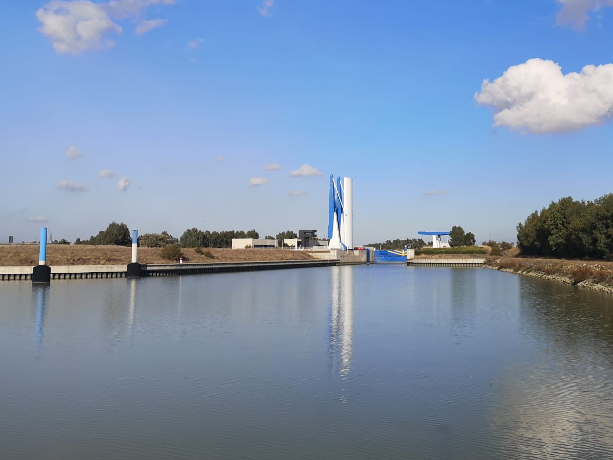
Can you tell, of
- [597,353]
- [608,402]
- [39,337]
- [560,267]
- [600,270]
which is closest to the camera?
[608,402]

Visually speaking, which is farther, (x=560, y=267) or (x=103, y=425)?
(x=560, y=267)

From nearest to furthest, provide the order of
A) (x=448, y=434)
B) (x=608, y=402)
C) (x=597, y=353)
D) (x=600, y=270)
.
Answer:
(x=448, y=434) < (x=608, y=402) < (x=597, y=353) < (x=600, y=270)

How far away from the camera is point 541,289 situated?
4686 cm

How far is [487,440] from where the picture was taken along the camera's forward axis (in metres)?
10.3

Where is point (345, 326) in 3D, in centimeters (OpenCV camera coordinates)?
(154, 365, 2561)

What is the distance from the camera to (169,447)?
10.4m

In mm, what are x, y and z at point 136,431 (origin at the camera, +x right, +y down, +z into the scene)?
(-2737, 3246, 11386)

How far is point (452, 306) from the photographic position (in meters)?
34.2

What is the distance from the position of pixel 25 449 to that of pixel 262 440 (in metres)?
3.49

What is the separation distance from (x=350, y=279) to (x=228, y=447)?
5389 centimetres

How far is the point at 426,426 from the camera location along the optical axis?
11.3 m

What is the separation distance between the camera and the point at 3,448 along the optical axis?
10.7 meters

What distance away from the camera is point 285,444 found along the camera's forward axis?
10.4m

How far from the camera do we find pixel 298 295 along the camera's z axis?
41.8m

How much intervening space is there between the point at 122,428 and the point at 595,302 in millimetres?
30107

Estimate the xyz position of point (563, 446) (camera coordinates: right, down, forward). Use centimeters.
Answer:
(387, 325, 988)

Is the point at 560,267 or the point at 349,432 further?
the point at 560,267

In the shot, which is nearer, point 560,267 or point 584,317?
point 584,317

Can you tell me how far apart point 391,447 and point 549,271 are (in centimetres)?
5805

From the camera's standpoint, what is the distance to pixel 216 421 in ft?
38.9

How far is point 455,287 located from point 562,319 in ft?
72.5

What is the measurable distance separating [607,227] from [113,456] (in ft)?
199
